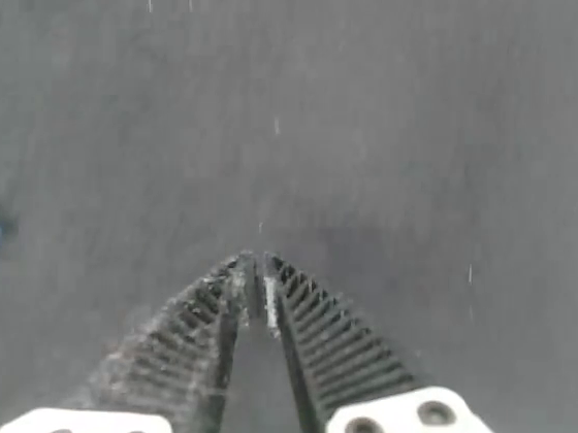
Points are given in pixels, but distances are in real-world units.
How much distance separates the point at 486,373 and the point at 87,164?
6.58 inches

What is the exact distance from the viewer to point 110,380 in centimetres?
8.5

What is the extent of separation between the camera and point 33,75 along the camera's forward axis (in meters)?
0.132

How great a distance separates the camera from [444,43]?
0.165m

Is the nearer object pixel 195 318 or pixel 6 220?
pixel 195 318

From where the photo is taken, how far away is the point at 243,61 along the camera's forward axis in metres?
0.147

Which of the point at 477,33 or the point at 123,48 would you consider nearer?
the point at 123,48

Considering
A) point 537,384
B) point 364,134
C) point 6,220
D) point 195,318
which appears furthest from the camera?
point 537,384

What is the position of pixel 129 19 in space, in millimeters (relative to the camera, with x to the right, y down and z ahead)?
(-46, -57, 137)

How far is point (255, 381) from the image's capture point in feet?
0.524

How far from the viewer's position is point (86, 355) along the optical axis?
0.472 ft

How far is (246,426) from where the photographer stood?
0.161m

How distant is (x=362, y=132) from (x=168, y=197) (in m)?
0.069

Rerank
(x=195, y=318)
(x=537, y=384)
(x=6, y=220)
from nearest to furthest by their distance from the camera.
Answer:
(x=195, y=318) < (x=6, y=220) < (x=537, y=384)

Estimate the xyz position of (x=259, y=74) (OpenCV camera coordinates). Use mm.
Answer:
(-9, -45, 148)

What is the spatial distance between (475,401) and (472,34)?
0.471ft

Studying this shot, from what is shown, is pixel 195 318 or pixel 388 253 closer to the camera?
pixel 195 318

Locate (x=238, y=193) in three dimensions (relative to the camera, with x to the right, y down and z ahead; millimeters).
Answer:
(-16, -7, 150)

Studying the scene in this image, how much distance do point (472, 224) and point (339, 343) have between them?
108mm

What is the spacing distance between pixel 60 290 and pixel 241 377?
0.206 ft

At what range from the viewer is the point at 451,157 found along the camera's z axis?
171 mm

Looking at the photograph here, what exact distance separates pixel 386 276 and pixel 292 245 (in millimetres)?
38

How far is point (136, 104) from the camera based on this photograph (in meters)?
0.140
